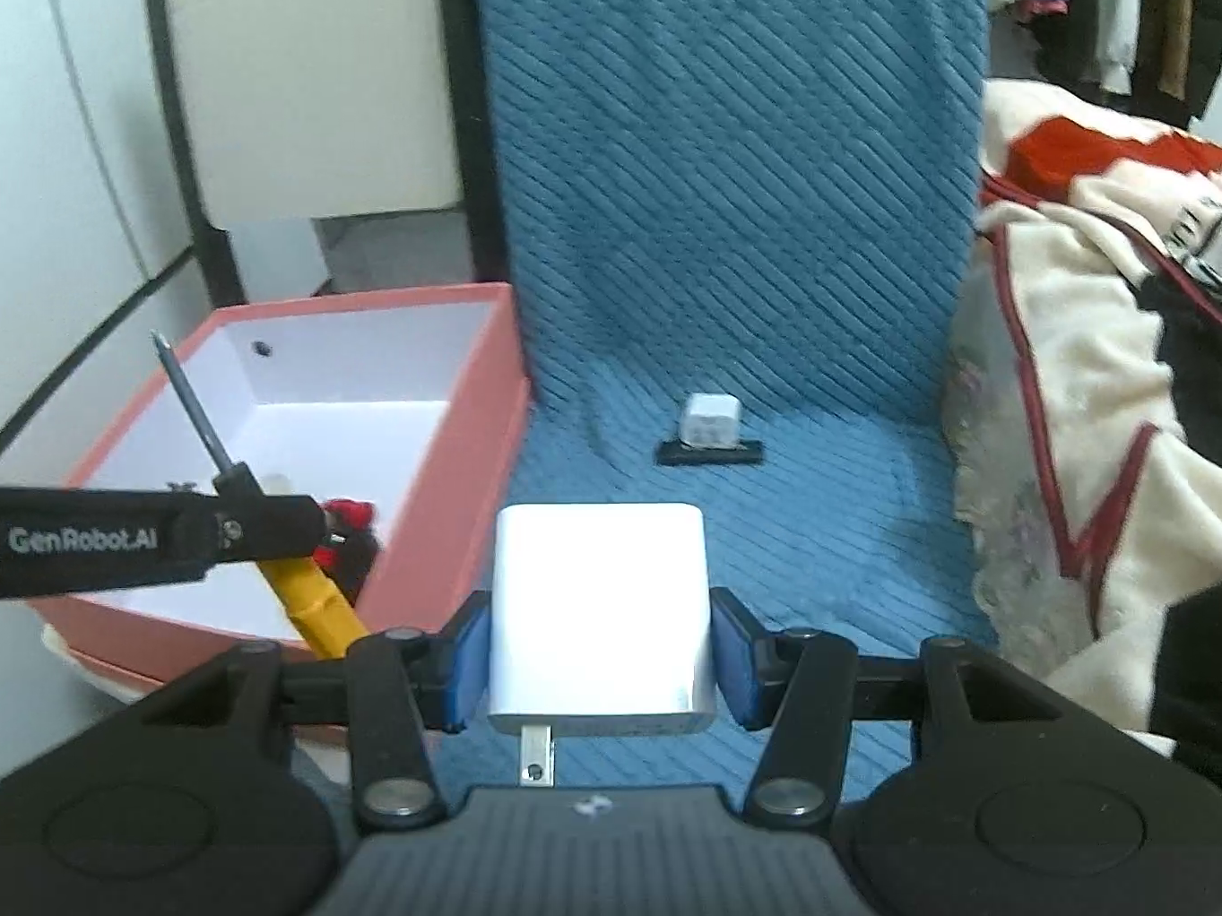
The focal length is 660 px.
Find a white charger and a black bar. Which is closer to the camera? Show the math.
White charger: pixel (598, 612), depth ≈ 12.7 cm
Black bar: pixel (709, 454), depth ≈ 51.1 cm
Comparison: 12.7 < 51.1
Closer to the camera: white charger
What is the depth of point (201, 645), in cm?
29.2
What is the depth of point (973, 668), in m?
0.077
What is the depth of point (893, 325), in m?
0.478
